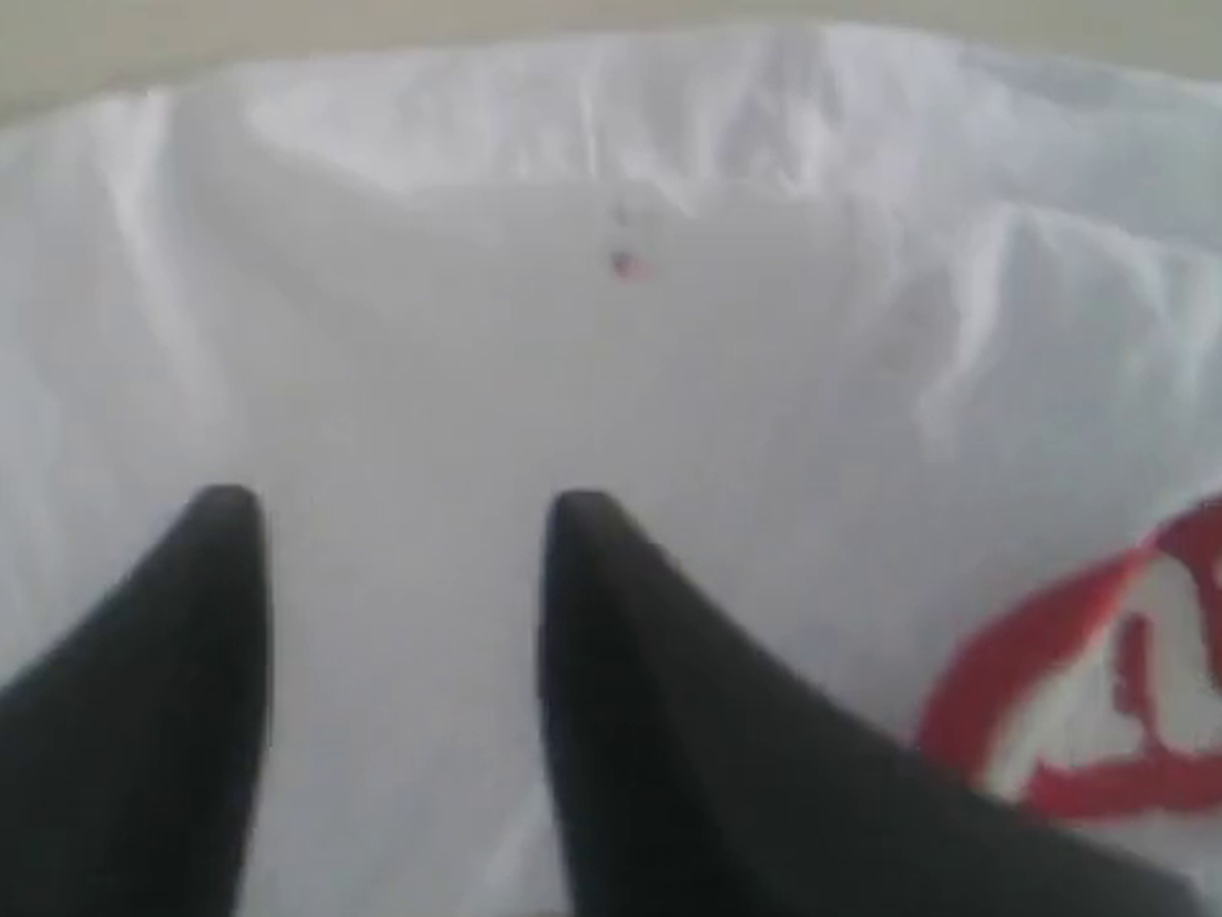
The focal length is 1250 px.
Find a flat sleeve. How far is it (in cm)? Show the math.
Position in the image: (509, 280)
Endpoints: (509, 44), (545, 914)
Apparent size = √((545 - 509)² + (914 - 44)²) = 871 px
Physical size ≈ 18.7 cm
Distance = focal length × physical size / apparent size = 1250 × 18.7 / 871 = 26.8 cm
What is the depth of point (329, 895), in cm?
24.4
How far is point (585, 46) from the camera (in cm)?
29.4
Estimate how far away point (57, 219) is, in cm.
26.1
